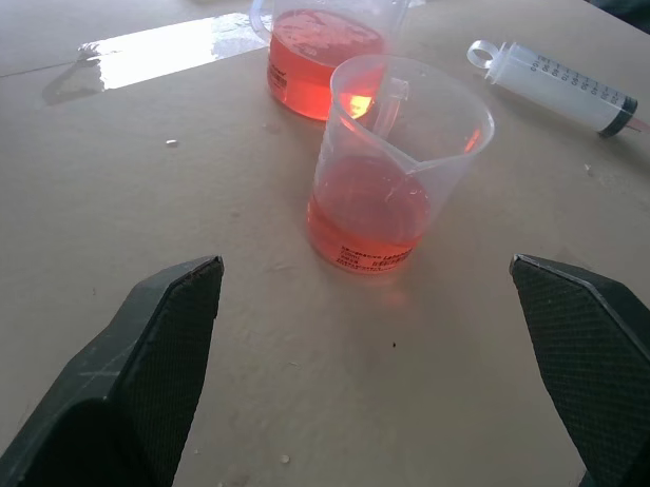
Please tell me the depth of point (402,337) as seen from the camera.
~19.9 centimeters

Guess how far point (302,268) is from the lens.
~21.3 centimeters

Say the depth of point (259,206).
~23.2 centimeters

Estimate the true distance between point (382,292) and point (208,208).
~10.0 centimeters

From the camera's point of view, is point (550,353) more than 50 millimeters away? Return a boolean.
true

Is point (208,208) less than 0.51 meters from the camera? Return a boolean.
true

